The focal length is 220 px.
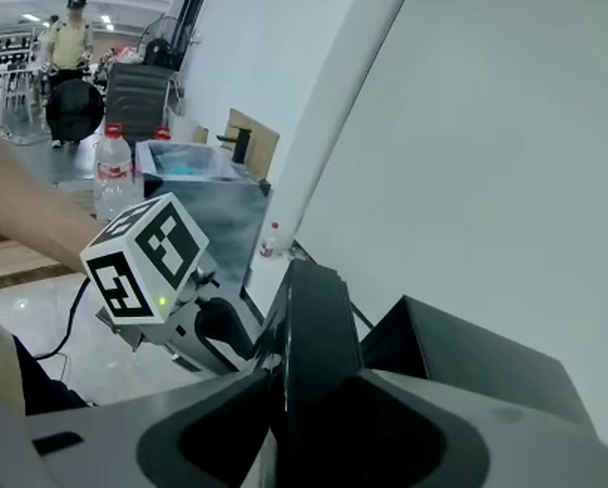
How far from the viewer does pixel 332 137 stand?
99.6 cm

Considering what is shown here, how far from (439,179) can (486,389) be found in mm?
741

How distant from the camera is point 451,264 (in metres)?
0.685

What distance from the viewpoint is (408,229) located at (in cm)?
79.7

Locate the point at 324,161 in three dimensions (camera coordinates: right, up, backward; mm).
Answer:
(99, 402, -1064)

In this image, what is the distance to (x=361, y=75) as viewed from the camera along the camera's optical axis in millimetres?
846

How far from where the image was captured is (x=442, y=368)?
116 mm

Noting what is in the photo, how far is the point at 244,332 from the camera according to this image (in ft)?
0.805

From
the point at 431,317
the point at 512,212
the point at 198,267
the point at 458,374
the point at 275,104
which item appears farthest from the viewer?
the point at 275,104

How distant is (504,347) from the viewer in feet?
0.526

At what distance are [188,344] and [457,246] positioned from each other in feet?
2.604

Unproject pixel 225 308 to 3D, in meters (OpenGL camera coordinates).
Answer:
(-0.089, -0.072, -0.239)

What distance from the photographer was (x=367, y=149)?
2.916ft

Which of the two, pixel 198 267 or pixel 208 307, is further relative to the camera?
pixel 208 307

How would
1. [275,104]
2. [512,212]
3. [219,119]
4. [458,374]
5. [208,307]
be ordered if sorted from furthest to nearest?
[219,119] → [275,104] → [512,212] → [208,307] → [458,374]

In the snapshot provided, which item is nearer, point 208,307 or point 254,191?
point 208,307

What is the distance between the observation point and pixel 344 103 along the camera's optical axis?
90.8 centimetres

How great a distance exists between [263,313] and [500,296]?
1.140 meters

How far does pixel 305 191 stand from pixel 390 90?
1.948 feet

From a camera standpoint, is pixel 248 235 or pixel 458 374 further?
pixel 248 235

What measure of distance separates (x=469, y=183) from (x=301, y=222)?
2.704 feet

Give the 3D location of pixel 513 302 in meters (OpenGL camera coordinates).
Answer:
(0.661, -0.173, -0.531)

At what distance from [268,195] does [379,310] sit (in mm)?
713
